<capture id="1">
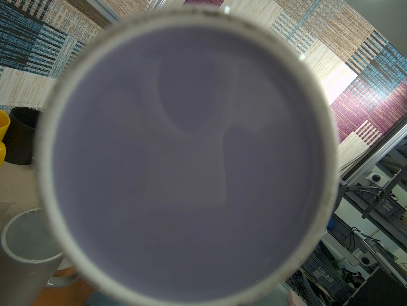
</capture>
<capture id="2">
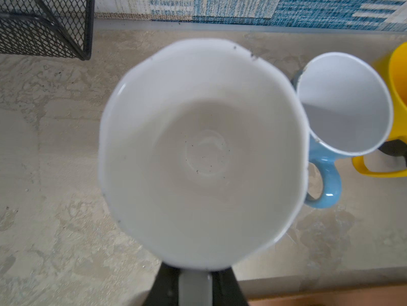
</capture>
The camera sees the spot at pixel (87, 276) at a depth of 7.4 inches.
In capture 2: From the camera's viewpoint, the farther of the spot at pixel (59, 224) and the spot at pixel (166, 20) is the spot at pixel (166, 20).
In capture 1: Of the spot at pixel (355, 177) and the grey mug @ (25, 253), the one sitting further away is the spot at pixel (355, 177).
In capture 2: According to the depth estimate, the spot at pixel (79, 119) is 8.4 inches from the camera.
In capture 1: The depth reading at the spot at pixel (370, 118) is 26.0 inches.
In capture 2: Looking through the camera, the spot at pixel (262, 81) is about 2.7 inches away.
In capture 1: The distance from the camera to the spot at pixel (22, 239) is 8.0 inches.
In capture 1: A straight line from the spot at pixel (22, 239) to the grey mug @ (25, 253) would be 0.7 inches long.
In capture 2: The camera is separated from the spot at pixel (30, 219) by 7.5 inches.
